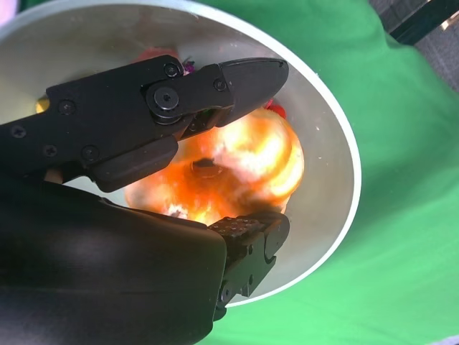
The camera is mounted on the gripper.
Say the depth of the surface at x=419, y=85. In meters, please. Answer in JSON.
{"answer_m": 0.199}

Is the surface at x=310, y=221 more distant from the camera than 0.1m? Answer in JSON.
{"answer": true}

Based on this photo, what's the distance between the surface at x=74, y=115 and the surface at x=396, y=279? In meters, please. Answer in JSON.
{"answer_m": 0.382}

How far off is the surface at x=61, y=153 from whoever took this picture? In meters, please. Answer in JSON.
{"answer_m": 0.066}

Depth reading at the surface at x=74, y=115? In meters, please. Answer in JSON.
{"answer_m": 0.068}

